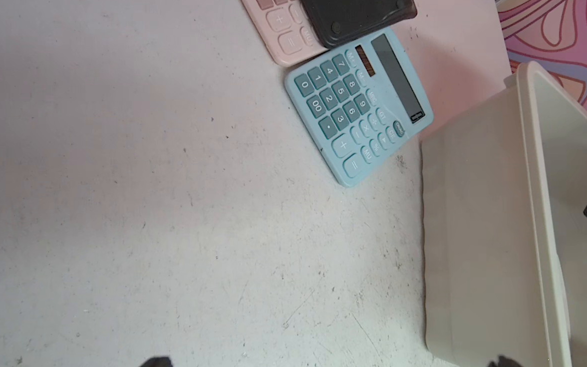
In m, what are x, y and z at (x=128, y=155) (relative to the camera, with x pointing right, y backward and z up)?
(-0.110, -0.241, 0.017)

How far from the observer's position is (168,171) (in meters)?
0.25

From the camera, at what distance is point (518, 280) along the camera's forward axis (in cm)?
26.6

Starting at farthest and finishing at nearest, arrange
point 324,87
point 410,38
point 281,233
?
point 410,38 > point 324,87 > point 281,233

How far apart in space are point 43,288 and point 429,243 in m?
0.34

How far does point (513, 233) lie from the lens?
27.9cm

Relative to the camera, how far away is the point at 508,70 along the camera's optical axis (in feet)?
2.04

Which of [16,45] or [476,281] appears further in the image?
[476,281]

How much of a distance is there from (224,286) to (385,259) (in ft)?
0.57

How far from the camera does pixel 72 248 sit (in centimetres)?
21.5

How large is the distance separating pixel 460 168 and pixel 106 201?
0.33 meters

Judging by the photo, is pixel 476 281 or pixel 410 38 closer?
pixel 476 281

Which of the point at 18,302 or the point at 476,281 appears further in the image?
the point at 476,281

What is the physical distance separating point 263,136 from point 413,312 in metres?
0.23

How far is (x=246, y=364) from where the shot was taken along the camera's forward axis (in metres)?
0.25

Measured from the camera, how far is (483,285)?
29.5 centimetres

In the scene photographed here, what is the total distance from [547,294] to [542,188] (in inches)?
3.17

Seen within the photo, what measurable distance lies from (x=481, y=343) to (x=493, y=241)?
0.09 m

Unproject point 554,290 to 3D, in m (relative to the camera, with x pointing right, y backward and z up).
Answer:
(0.200, -0.237, -0.076)

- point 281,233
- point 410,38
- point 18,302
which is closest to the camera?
point 18,302

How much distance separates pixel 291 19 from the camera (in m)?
0.33

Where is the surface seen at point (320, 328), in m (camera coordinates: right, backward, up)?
(0.025, -0.288, -0.118)

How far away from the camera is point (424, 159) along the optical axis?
0.41m
